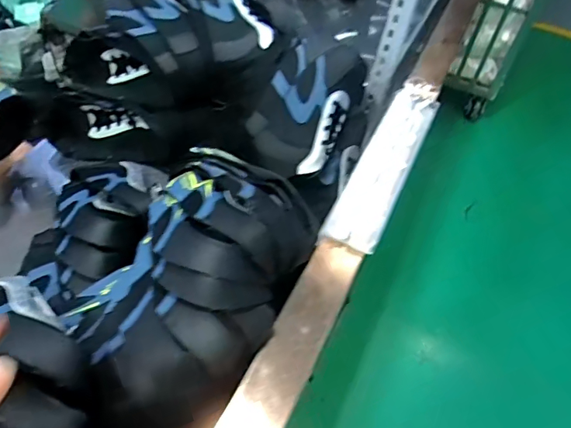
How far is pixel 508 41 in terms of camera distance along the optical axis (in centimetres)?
191.3

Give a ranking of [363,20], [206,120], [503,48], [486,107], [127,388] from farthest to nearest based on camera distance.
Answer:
[486,107] > [503,48] > [363,20] > [206,120] > [127,388]

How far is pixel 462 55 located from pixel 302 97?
1663mm

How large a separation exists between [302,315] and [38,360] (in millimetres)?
239

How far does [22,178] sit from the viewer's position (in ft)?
2.68

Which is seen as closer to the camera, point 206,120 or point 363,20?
point 206,120

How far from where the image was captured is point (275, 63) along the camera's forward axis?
669 mm

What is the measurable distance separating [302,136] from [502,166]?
1.79m

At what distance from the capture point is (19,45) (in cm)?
118.3

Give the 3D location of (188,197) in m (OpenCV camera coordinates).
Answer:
(-0.105, -0.018, 0.511)

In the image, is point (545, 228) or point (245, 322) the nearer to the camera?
point (245, 322)

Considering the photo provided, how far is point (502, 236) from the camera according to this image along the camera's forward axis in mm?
1952

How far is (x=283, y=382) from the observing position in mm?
445

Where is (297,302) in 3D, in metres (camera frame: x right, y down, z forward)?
(0.012, 0.092, 0.491)

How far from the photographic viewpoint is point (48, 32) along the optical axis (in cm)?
110.8

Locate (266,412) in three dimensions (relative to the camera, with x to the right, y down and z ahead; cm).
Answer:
(-1.7, 18.0, 42.9)

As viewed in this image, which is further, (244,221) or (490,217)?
(490,217)

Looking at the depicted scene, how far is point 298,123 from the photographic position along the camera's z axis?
2.098 ft

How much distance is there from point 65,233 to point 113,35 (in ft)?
1.11

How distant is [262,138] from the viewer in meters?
0.64

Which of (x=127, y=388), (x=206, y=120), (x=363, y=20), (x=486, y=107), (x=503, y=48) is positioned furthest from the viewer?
(x=486, y=107)

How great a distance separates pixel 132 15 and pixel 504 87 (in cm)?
190.0

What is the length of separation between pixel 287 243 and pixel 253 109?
251mm
